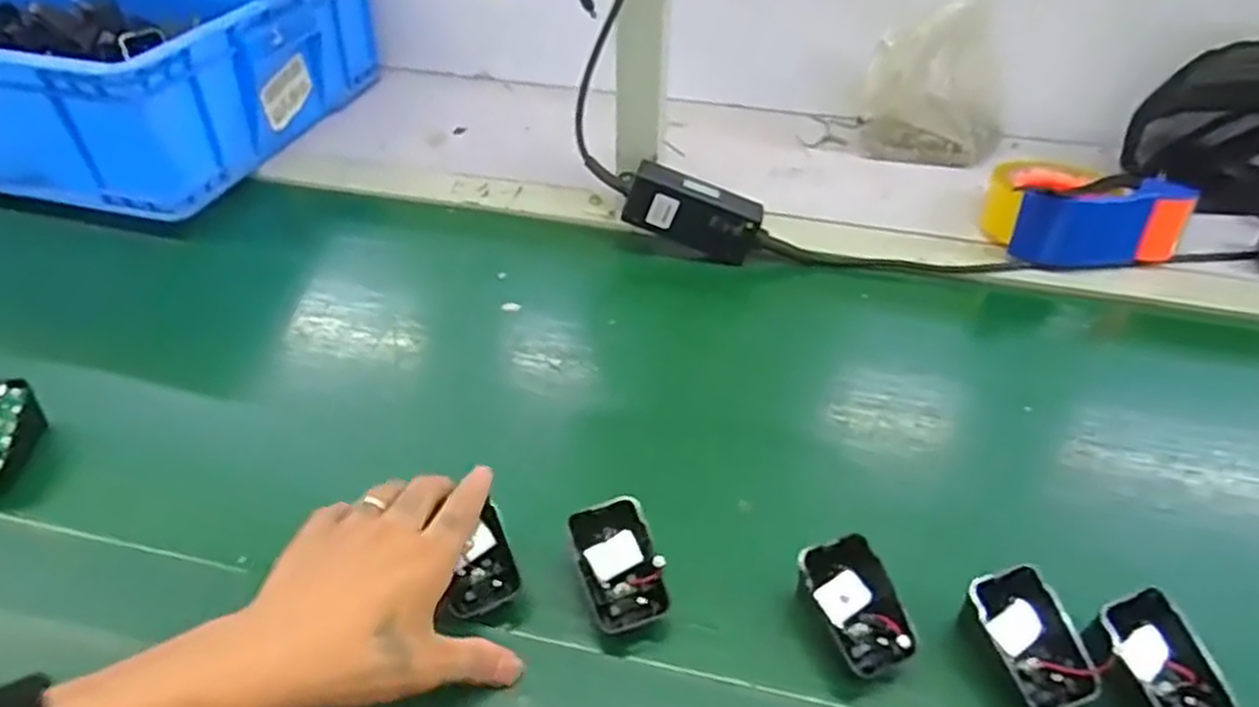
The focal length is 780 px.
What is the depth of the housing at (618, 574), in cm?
44.2
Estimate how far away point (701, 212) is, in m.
0.66
